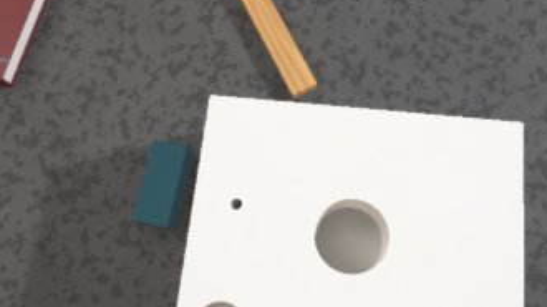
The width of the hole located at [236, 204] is 0.6 centimetres.
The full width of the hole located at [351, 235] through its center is 3.8 centimetres.
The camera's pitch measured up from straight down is 16 degrees.
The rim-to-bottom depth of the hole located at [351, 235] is 3.0 centimetres.
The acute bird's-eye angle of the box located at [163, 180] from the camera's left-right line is 79 degrees.
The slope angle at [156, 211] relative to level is 0 degrees.
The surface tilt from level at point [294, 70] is 1 degree.
